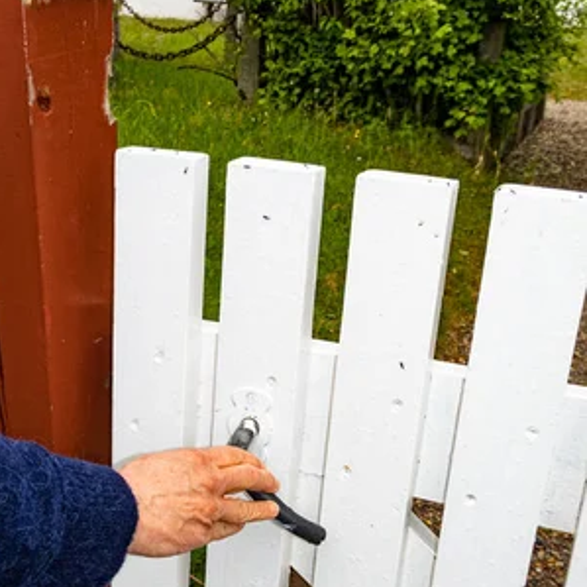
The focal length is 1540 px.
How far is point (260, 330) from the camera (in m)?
1.386
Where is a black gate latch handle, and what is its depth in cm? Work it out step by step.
Pixel: (271, 497)
Opposite edges: (238, 425), (313, 544)
Apparent size = √((313 − 238)² + (544 − 425)²) = 141 px
Actual size ≈ 12.9 cm
Depth = focal length × actual size ÷ apparent size = 1540 × 12.9 ÷ 141 = 140.9 cm
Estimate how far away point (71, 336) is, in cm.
144.2
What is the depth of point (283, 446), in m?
1.418
